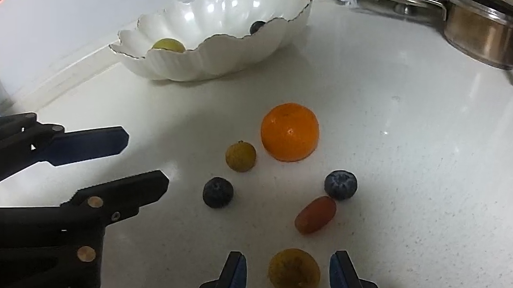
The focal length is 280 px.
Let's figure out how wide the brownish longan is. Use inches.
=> It's about 1.0 inches across.
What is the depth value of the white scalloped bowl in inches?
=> That's 10.2 inches.
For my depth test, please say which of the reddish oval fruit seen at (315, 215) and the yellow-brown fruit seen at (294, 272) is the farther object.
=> The reddish oval fruit is more distant.
